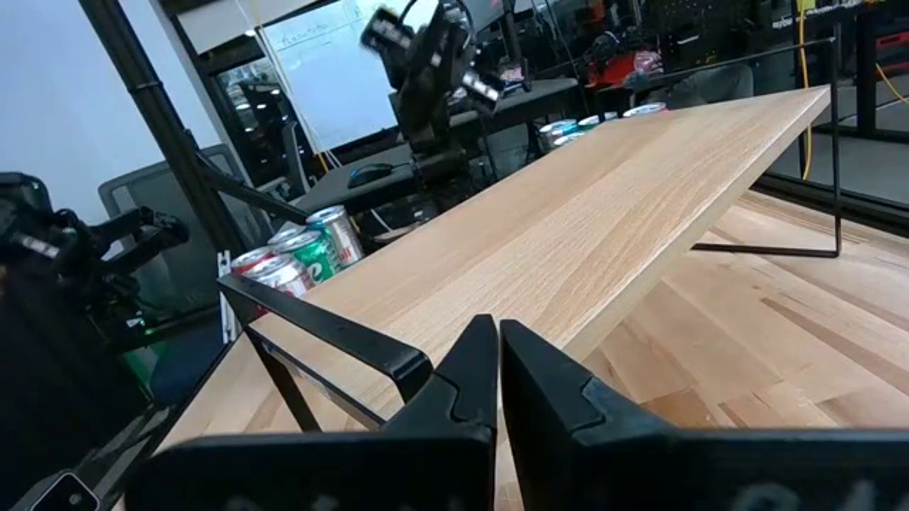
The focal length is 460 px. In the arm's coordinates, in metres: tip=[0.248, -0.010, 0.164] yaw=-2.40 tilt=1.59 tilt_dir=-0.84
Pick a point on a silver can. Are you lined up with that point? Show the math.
Silver can: pixel (279, 271)
Going straight down, the gripper lands at: (543, 443)
Offset right in the picture ≈ -0.230 m
Offset up in the picture ≈ 0.349 m
Picture right, in the arm's axes = (cos(yaw), sin(yaw)) = (cos(-2.40), sin(-2.40)) = (-0.737, -0.675)
Picture up, in the arm's axes = (-sin(yaw), cos(yaw)) = (0.675, -0.737)
Move = offset right × picture right + offset up × picture up = -0.230 × (-0.737, -0.675) + 0.349 × (0.675, -0.737) = (0.405, -0.102) m
Target = tip + move = (0.248, -0.010) + (0.405, -0.102) = (0.653, -0.112) m
Distance to move = √(0.405² + (-0.102)²) = 0.418 m
Lined up (within 0.02 m)? 0.418 ≥ 0.02, so no
